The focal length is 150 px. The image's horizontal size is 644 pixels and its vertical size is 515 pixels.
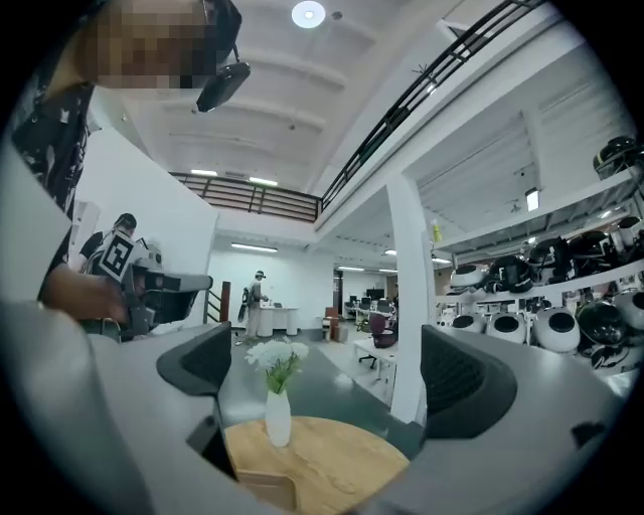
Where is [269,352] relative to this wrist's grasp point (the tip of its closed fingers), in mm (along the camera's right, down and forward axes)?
(-129, 203, 230)

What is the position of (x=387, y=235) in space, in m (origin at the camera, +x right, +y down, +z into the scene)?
(1.549, -0.400, 3.402)

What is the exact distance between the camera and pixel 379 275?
7.208 meters

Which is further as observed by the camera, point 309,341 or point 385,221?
point 309,341

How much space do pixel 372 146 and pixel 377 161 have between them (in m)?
0.844

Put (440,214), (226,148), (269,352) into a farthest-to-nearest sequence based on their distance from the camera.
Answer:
(226,148), (440,214), (269,352)

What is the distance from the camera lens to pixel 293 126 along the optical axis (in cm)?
365.2

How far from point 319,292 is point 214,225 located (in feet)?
11.363

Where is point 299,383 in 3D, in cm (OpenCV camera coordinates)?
(-29.1, 167.1, 157.1)

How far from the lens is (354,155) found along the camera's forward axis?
2470 millimetres

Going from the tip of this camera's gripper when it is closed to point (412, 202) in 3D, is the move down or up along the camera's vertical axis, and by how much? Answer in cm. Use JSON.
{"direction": "up", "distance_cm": 51.6}

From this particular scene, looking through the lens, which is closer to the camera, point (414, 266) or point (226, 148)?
point (414, 266)

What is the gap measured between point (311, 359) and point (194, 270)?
228.2 cm

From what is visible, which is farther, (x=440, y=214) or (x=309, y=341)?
(x=309, y=341)

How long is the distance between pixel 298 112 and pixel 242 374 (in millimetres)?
5884

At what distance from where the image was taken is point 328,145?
3557 mm

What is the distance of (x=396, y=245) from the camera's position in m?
1.311

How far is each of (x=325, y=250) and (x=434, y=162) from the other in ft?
12.673

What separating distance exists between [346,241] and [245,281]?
2.829 meters

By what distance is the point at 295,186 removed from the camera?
20.652 feet

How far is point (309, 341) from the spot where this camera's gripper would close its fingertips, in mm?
3864

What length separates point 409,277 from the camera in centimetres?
116.7

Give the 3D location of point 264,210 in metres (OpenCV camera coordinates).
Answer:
(-1.316, -0.956, 3.254)

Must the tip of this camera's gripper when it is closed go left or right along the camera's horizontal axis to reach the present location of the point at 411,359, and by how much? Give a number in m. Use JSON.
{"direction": "right", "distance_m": 0.729}

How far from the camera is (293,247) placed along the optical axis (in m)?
4.386

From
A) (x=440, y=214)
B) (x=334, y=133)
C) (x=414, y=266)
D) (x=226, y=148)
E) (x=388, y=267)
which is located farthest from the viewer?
(x=388, y=267)

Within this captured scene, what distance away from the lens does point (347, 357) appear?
9.048 ft
